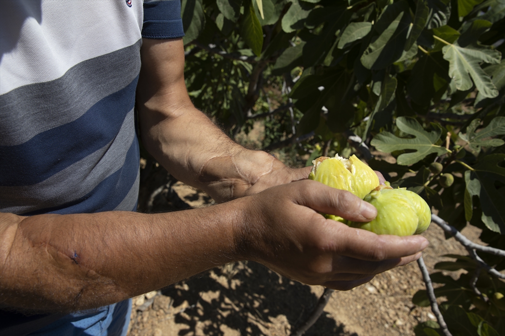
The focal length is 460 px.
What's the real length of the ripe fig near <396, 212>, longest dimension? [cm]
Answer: 7.0 cm.
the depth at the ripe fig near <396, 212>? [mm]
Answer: 389 mm.
